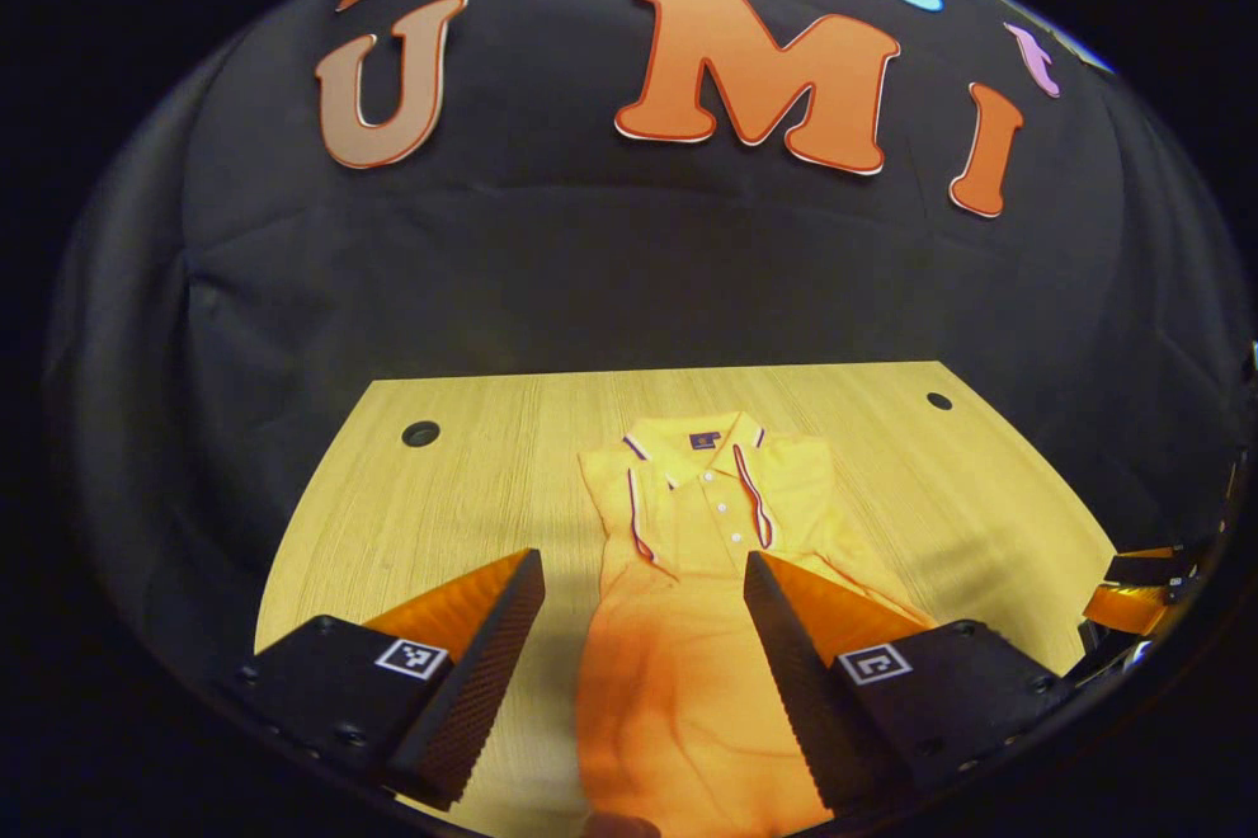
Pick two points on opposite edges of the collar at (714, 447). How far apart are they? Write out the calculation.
Real span ~ 15.8 cm
Edges: (636, 454), (760, 444)
Span in the image = sqrt((760 - 636)**2 + (454 - 444)**2) = 124 px
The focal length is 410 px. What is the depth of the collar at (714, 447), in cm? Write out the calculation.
Depth = focal length * real span / span in the image = 410 * 15.8 / 124 = 52.2 cm
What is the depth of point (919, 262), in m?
0.565
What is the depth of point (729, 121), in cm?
40.0
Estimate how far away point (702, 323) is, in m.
0.614
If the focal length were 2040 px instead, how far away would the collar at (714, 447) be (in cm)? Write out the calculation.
Depth = focal length * real span / span in the image = 2040 * 15.8 / 124 = 259.9 cm
